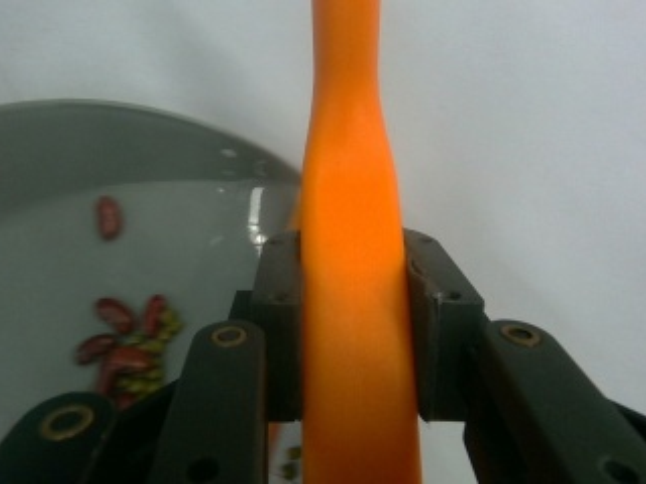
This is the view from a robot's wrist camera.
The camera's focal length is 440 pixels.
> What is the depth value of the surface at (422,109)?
18.4 centimeters
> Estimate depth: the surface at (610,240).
16.9 centimeters
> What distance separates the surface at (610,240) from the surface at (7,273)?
22.5 centimeters
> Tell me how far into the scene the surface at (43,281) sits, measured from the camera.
15.6 centimeters
